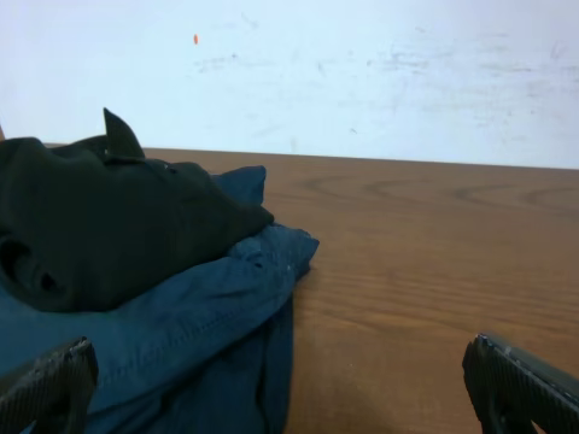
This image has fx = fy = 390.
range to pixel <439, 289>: 0.360 m
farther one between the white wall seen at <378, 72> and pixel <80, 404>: the white wall seen at <378, 72>
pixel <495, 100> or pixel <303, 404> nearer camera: pixel <303, 404>
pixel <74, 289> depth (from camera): 0.194 m
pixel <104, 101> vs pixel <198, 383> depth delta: 0.385 m
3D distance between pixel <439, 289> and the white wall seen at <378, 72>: 0.325 m
